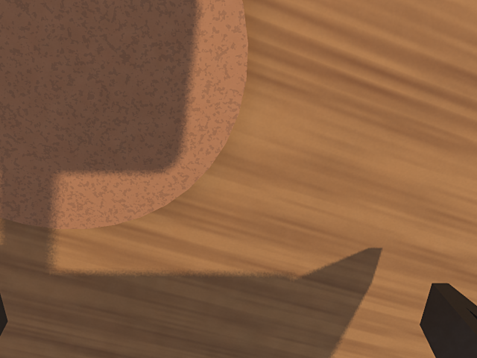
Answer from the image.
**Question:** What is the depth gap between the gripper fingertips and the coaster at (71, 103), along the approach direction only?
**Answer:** 15 mm.

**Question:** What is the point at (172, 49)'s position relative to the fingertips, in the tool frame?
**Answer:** Left 9 mm; up 59 mm; forward 14 mm.

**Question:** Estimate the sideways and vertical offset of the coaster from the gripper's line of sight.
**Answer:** Left 33 mm; up 46 mm.

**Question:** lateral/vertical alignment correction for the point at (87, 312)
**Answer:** Left 43 mm; down 28 mm.

